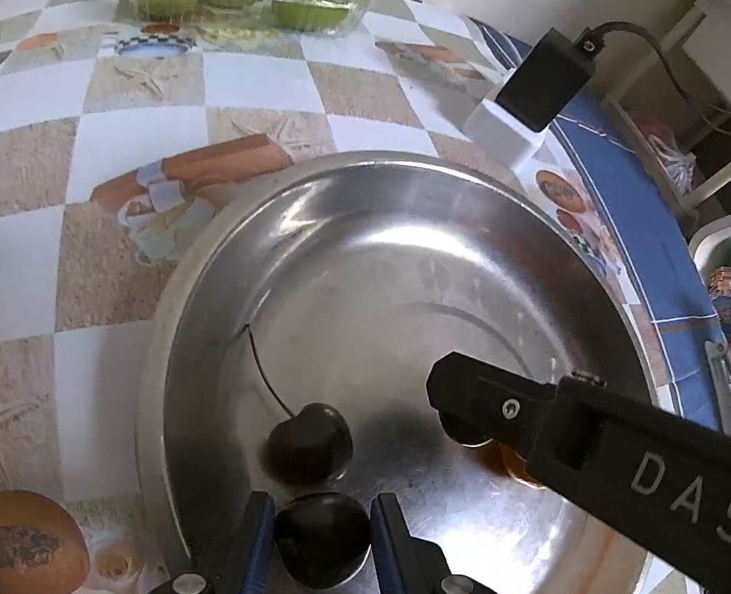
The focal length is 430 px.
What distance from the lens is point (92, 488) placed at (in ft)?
0.35

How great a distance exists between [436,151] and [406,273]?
10.3 centimetres

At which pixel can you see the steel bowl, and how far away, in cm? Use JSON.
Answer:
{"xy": [380, 194], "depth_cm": 18.0}

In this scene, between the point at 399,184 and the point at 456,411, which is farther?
the point at 399,184

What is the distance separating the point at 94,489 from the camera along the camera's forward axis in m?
0.11

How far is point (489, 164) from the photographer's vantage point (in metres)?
0.27

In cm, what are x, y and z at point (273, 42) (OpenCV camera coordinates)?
(-5.5, -17.8, 25.1)

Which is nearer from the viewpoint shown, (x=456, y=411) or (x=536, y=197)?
(x=456, y=411)

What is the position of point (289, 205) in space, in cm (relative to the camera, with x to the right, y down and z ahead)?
(-2.7, -3.4, 15.3)

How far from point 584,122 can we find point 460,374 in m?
0.41

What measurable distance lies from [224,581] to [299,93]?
0.24 m

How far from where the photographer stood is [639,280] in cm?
29.0

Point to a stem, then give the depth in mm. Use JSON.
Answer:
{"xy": [260, 368], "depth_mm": 139}

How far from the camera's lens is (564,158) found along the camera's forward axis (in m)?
0.32

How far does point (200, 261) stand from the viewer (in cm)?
12.3

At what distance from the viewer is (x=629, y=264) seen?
0.29 meters

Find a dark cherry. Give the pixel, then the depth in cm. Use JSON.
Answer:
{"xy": [322, 549], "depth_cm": 10.1}

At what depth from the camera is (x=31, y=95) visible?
0.17m

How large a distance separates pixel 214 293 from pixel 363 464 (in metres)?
0.08

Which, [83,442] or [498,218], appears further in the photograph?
[498,218]
